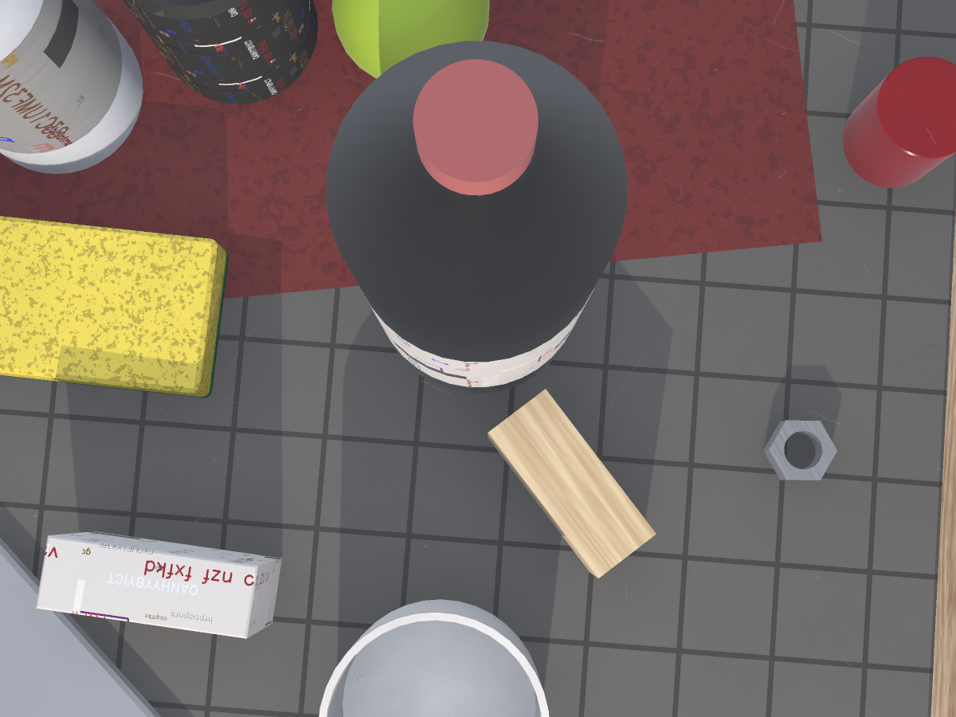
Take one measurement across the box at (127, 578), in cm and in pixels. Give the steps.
Real size ≈ 9.9 cm
Endpoints: (43, 566), (275, 600)
Size in pixels = sqrt((275 - 43)^2 + (600 - 566)^2) = 234 px
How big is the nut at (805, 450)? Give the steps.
Real size ≈ 3.1 cm
Endpoints: (764, 450), (836, 450)
Size in pixels = 836 - 764 = 72 px
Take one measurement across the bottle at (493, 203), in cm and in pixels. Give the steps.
Real size ≈ 8.6 cm
Endpoints: (357, 281), (615, 135)
Size in pixels = sqrt((615 - 357)^2 + (281 - 135)^2) = 296 px
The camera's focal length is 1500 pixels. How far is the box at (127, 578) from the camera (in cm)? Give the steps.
Distance from the camera = focal length * real size / size in pixels = 1500 * 9.9 / 234 = 63.5 cm
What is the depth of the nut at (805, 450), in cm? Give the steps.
Distance from the camera = focal length * real size / size in pixels = 1500 * 3.1 / 72 = 64.6 cm
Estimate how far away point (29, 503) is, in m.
0.660
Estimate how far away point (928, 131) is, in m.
0.614
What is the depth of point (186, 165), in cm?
67.4
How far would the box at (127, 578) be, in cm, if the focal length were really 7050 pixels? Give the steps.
Distance from the camera = focal length * real size / size in pixels = 7050 * 9.9 / 234 = 298.3 cm
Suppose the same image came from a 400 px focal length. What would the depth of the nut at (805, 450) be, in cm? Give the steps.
Distance from the camera = focal length * real size / size in pixels = 400 * 3.1 / 72 = 17.2 cm
